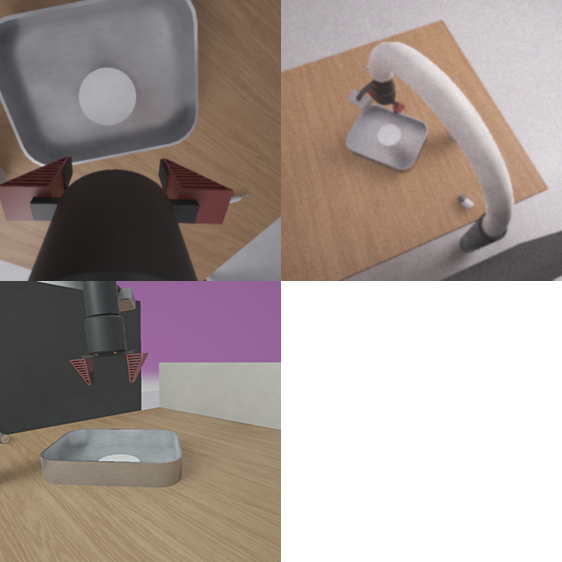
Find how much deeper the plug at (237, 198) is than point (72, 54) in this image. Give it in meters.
0.154m

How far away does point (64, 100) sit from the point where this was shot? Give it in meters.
0.283m

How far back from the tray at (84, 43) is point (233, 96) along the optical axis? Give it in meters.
0.077m

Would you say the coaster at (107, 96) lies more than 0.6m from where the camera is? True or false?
false

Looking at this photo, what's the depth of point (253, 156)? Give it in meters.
0.392m

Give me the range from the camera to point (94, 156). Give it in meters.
0.291m

